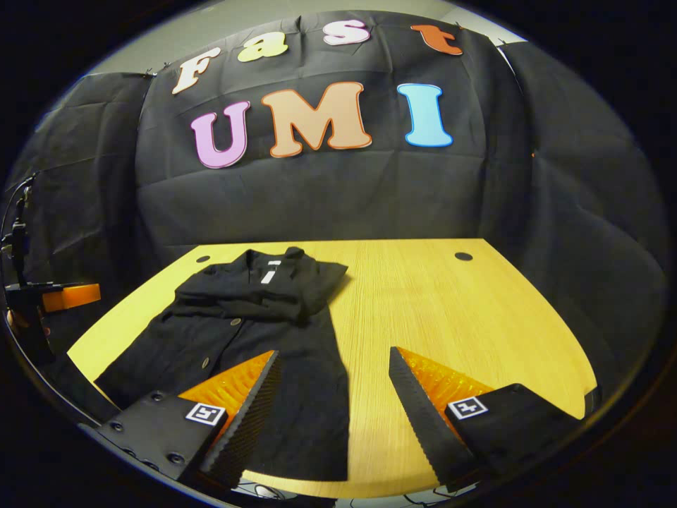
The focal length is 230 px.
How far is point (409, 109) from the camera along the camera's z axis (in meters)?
0.643

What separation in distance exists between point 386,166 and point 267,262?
53.5cm

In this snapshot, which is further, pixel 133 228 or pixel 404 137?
pixel 133 228

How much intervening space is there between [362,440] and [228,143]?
1.049 metres

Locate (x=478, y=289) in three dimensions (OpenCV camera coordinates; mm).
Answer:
(315, 81, 447)

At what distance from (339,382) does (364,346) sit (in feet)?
0.269

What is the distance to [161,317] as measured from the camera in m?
0.365

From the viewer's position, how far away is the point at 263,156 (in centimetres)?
77.3

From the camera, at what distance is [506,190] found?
70.9cm

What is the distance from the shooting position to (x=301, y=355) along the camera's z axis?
1.014 ft

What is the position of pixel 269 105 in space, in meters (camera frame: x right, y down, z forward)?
(-0.244, -0.640, 0.671)

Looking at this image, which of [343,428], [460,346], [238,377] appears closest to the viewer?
[238,377]

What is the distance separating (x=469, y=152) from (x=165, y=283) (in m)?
1.145

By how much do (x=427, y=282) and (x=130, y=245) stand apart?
136.9 cm

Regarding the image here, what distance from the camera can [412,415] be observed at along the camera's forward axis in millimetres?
84

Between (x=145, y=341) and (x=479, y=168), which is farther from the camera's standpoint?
(x=479, y=168)

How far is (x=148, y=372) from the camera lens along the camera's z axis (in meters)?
0.230

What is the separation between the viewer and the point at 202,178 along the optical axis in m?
0.822

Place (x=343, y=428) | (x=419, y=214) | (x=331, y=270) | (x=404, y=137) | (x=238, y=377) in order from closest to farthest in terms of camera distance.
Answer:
1. (x=238, y=377)
2. (x=343, y=428)
3. (x=331, y=270)
4. (x=404, y=137)
5. (x=419, y=214)

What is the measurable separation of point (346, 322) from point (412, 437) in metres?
0.249

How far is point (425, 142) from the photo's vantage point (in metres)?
0.691

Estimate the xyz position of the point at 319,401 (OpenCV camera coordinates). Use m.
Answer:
(-0.022, 0.203, 0.230)

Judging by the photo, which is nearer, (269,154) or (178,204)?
(269,154)
